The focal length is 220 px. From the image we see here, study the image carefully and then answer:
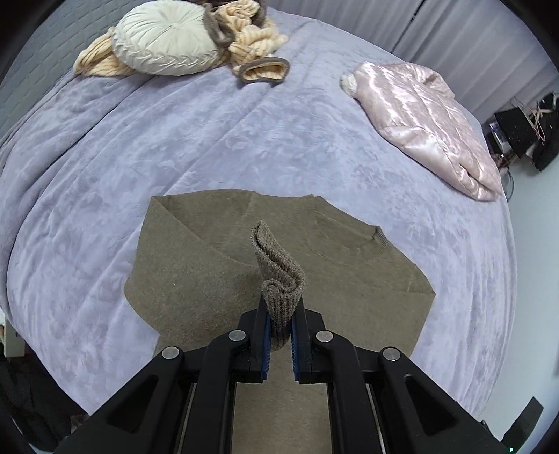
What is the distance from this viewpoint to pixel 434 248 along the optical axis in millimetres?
378

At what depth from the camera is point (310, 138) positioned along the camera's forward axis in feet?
1.341

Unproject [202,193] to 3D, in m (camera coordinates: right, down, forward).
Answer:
(-0.128, -0.073, 0.329)

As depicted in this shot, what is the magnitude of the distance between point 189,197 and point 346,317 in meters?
0.316

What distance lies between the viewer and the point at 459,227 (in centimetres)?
41.3

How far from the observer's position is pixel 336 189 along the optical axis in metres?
0.380

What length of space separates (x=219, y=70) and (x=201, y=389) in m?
0.663

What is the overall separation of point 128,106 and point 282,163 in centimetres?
45.9

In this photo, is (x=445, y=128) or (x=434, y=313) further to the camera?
(x=445, y=128)

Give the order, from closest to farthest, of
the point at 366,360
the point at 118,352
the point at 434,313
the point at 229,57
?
the point at 366,360 → the point at 118,352 → the point at 434,313 → the point at 229,57

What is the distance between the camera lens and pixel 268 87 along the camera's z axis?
1.446 feet

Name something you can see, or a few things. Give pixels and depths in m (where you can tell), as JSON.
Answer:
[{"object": "rumpled cream striped garment", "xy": [255, 35]}, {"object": "round cream pillow", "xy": [164, 38]}, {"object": "shiny pink puffer jacket", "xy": [426, 119], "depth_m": 0.445}]

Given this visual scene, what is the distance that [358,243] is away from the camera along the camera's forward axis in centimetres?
35.5

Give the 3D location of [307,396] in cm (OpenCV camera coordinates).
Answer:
(4.1, 24.5, 26.8)

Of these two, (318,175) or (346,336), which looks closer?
(346,336)

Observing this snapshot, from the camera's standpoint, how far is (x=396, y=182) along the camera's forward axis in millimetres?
413

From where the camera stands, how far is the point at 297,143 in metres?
0.401

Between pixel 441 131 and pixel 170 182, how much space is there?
691 millimetres
